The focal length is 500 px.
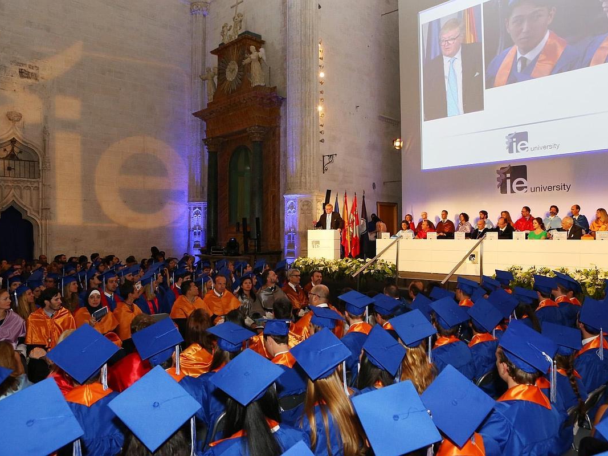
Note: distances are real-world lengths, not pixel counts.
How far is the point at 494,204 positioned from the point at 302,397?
32.0 feet

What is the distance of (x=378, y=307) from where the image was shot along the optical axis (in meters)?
5.05

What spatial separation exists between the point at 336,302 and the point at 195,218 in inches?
319

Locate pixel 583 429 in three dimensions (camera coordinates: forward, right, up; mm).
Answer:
(3725, 2096, -1512)

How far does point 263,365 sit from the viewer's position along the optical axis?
261 cm

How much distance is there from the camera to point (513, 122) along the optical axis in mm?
10998

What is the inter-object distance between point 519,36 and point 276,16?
6.73 meters

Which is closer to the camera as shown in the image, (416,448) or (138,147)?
(416,448)

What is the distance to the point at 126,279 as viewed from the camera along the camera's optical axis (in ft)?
23.4

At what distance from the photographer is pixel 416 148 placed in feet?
44.4

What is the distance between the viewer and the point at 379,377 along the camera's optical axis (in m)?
3.14

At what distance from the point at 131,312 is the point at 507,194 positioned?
9.49 meters

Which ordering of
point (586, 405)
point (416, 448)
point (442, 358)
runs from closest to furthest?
point (416, 448) < point (586, 405) < point (442, 358)

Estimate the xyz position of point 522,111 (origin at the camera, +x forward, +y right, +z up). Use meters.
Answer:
(10.85, 4.77, 2.54)

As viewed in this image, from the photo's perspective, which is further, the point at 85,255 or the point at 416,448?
the point at 85,255

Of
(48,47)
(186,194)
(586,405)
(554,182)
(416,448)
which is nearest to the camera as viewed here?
(416,448)

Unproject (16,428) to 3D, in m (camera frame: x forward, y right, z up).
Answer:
(2.04, -1.16, -0.81)

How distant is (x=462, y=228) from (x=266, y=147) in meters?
6.25

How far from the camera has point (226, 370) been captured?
2.67 metres

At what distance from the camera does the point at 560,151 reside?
10.4 m

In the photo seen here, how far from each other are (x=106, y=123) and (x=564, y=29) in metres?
12.0

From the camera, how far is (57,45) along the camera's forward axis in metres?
13.8

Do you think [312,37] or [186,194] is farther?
[186,194]
